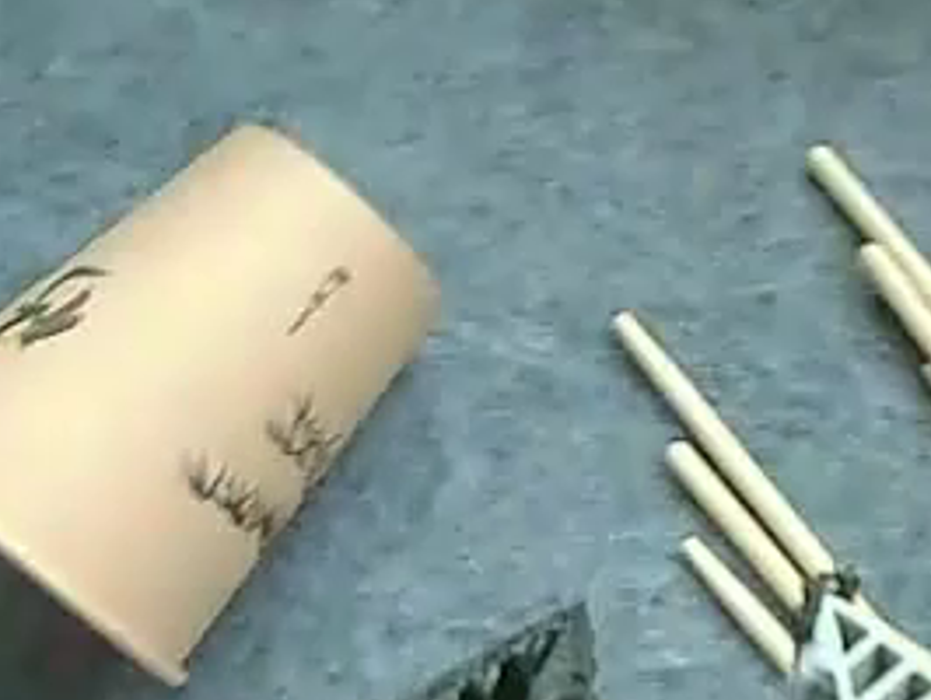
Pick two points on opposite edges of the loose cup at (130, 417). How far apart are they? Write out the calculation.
Physical size ≈ 8.5 cm
Edges: (9, 559), (337, 177)
Size in the image = sqrt((337 - 9)^2 + (559 - 177)^2) = 503 px
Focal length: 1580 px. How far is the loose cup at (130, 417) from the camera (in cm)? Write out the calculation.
Depth = focal length * physical size / size in the image = 1580 * 8.5 / 503 = 26.7 cm
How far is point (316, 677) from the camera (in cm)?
31.4
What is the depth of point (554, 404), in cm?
32.7
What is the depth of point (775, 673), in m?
0.313
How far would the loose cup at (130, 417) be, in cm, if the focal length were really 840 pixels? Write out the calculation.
Depth = focal length * physical size / size in the image = 840 * 8.5 / 503 = 14.2 cm
